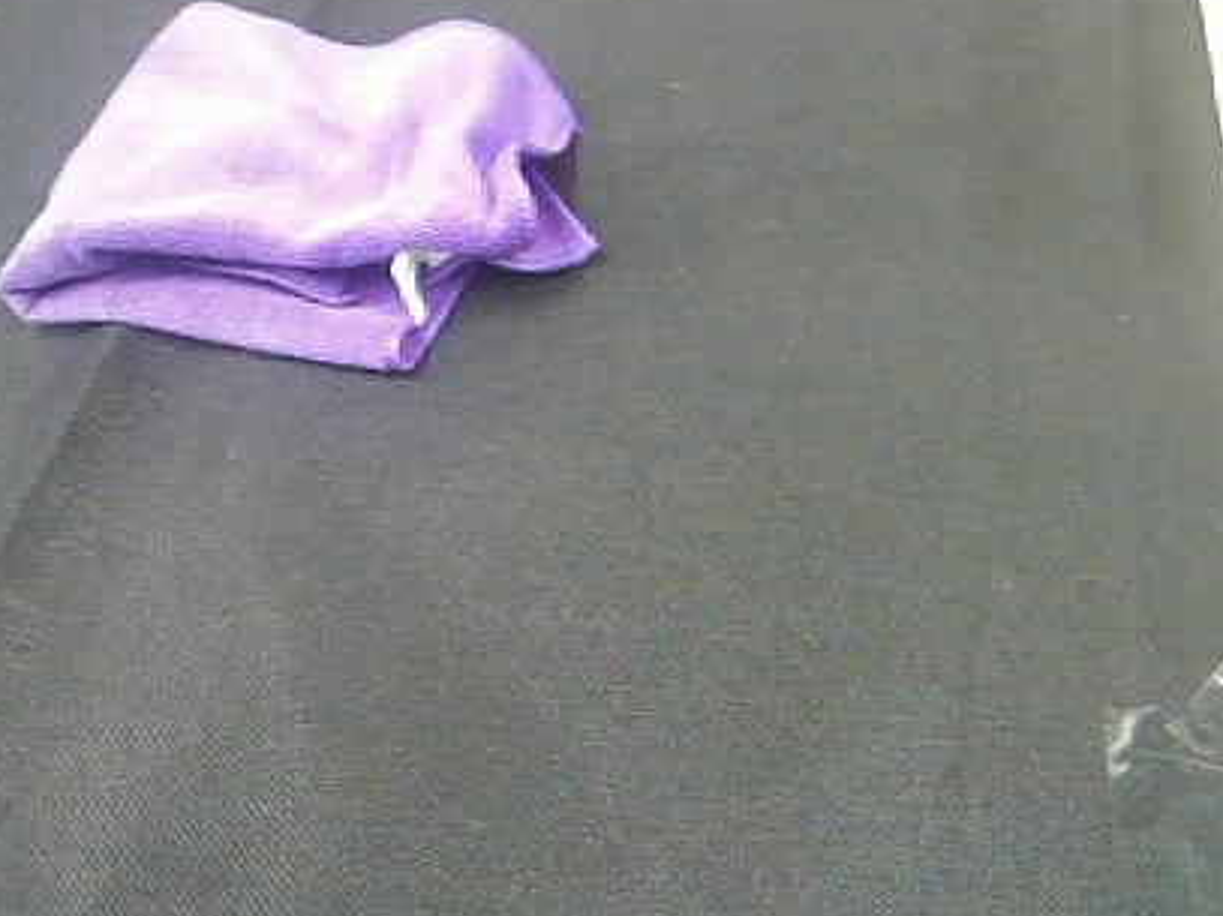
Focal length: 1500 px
Operator: Is the breadth of the towel smaller than 0.099 m?
(1) Yes
(2) No
Robot: 2
Operator: Tell me the distance from the viewpoint to the towel.
(1) 0.207 m
(2) 0.453 m
(3) 0.095 m
Robot: 2
